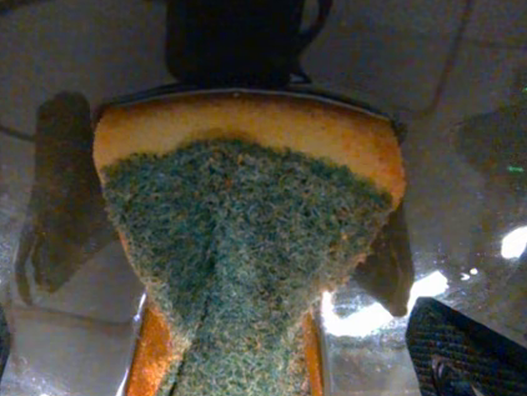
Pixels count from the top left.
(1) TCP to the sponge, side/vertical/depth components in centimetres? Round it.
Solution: 1 to the right, 4 up, 1 back
